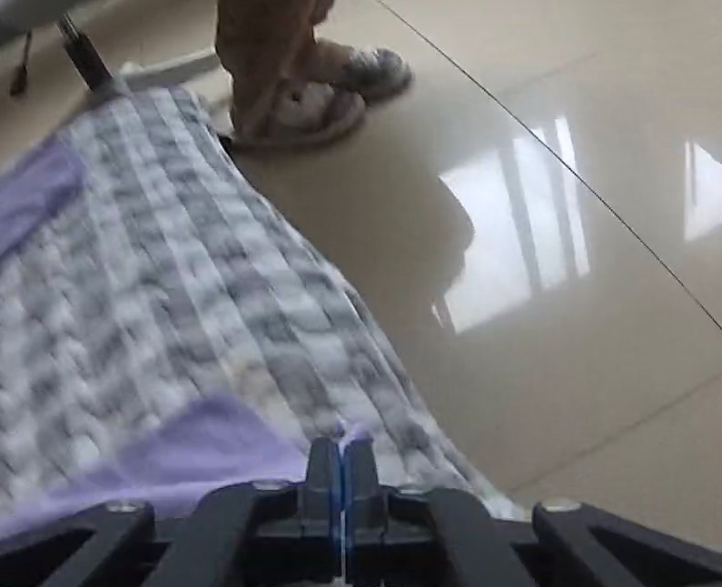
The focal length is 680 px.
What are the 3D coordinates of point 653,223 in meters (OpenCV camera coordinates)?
(0.363, -0.087, 0.782)

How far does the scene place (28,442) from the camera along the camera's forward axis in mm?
263

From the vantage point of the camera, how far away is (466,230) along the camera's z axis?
88.0 cm

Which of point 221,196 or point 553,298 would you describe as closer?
point 221,196

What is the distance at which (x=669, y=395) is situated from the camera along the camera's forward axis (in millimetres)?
627

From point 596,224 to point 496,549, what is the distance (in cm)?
78.9

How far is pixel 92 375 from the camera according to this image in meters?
0.28

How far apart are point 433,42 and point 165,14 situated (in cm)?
109.2

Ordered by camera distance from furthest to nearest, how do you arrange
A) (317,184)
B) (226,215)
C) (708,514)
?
(317,184)
(708,514)
(226,215)

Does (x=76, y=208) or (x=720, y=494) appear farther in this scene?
(x=720, y=494)

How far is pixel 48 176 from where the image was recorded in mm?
421

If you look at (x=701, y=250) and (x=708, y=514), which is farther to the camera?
(x=701, y=250)

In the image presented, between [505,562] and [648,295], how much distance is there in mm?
708

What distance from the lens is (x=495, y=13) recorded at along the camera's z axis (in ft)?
4.18

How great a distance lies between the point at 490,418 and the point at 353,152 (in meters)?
0.56

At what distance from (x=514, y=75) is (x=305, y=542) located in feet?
3.64

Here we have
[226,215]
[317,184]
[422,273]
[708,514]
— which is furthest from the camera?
[317,184]

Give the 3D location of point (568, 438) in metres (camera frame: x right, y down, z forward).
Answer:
(0.206, 0.143, 0.639)

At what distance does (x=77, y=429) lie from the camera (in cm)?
25.9

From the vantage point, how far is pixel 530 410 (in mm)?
674

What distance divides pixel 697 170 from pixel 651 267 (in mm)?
191

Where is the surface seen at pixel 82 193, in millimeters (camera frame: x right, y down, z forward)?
(-176, -64, 399)

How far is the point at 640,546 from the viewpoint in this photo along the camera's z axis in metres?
0.08
